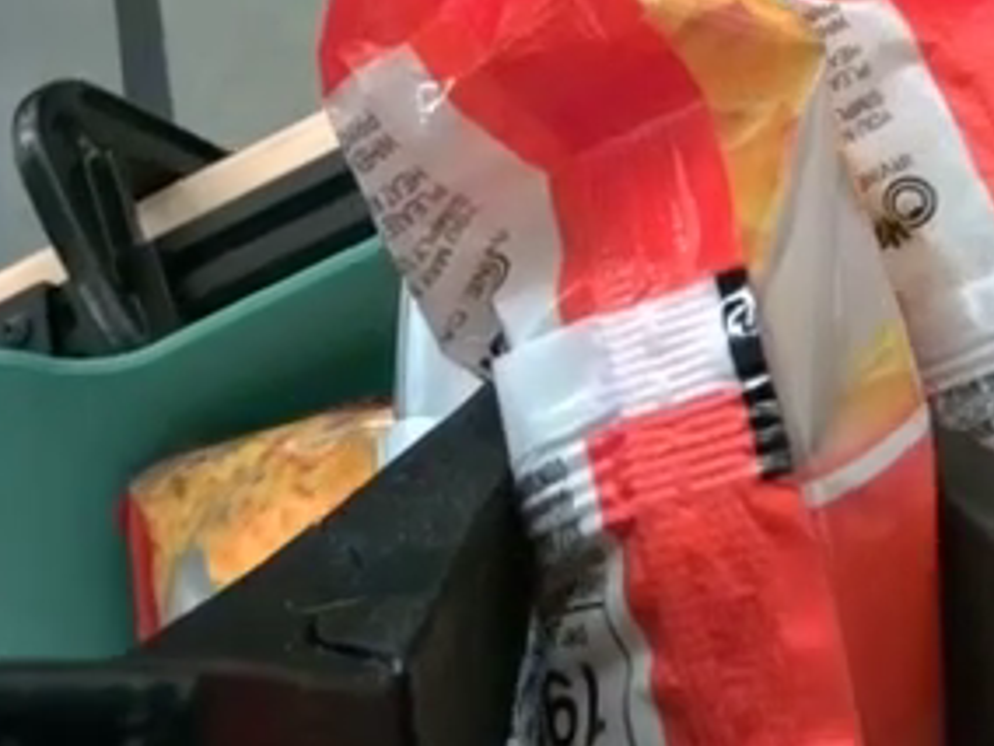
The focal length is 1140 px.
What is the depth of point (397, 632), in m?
0.061
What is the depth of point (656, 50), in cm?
8.6
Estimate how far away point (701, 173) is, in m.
0.085
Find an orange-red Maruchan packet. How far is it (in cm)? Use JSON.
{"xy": [568, 61], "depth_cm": 8.7}
